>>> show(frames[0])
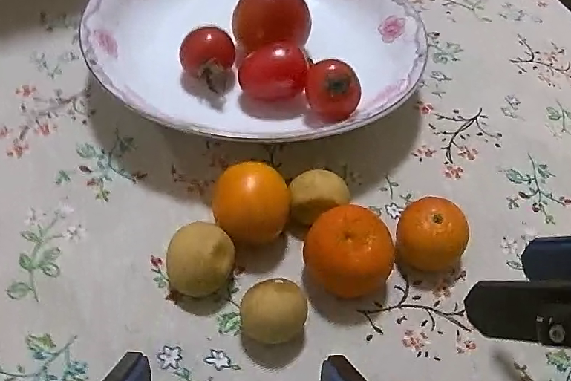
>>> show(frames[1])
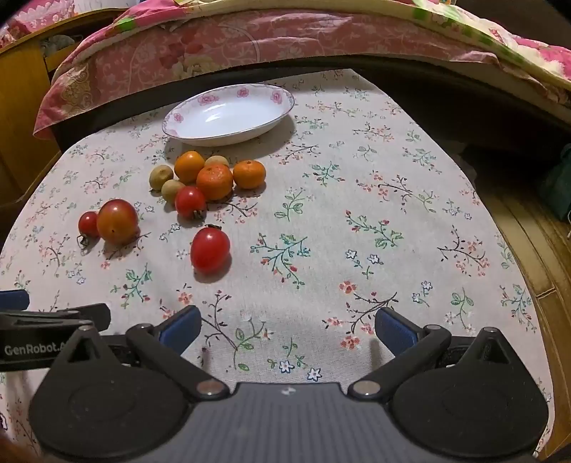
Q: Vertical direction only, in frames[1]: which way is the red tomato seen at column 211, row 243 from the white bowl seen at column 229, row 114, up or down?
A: down
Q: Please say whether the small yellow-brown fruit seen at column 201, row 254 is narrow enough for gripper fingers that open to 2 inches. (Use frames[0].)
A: yes
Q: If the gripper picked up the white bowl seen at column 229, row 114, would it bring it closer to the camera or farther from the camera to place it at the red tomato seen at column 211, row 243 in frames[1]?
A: closer
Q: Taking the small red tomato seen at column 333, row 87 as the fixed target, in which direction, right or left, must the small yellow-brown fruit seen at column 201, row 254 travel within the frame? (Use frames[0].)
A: right
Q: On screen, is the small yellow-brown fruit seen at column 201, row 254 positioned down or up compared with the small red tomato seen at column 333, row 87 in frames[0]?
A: down
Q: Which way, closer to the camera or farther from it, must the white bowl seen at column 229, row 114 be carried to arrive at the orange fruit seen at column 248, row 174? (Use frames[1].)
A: closer
